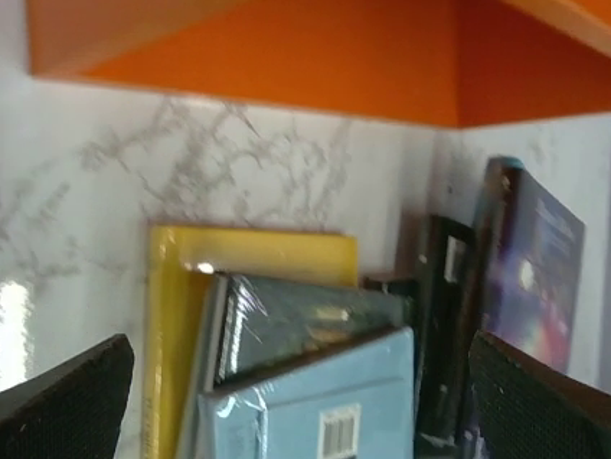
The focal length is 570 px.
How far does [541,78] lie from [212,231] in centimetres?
27.8

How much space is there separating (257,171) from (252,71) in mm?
56

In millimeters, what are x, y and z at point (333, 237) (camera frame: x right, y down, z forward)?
(18, 5, 364)

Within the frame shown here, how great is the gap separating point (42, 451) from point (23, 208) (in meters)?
0.174

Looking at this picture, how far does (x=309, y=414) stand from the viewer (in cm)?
27.3

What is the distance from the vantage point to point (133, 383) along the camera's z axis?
277mm

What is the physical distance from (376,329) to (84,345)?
0.163 m

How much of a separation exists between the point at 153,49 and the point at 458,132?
305mm

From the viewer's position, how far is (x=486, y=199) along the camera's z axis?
0.418m

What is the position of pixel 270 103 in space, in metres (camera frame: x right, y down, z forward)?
(-0.021, -0.073, 0.332)

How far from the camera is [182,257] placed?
0.284 metres

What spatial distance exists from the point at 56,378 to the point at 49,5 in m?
0.172

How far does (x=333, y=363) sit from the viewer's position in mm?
286

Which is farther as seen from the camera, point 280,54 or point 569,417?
point 280,54

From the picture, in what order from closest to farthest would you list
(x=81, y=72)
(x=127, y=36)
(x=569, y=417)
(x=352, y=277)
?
(x=569, y=417), (x=127, y=36), (x=81, y=72), (x=352, y=277)

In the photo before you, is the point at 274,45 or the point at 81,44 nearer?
the point at 81,44

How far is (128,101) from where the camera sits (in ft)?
0.915

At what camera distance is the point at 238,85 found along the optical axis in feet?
1.027

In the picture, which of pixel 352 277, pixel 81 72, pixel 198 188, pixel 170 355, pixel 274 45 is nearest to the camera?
pixel 81 72

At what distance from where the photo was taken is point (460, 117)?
1.537 feet

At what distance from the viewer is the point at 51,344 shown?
0.820 feet

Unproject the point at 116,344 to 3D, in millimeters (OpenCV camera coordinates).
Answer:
(-45, 27, 133)

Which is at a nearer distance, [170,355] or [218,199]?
[170,355]
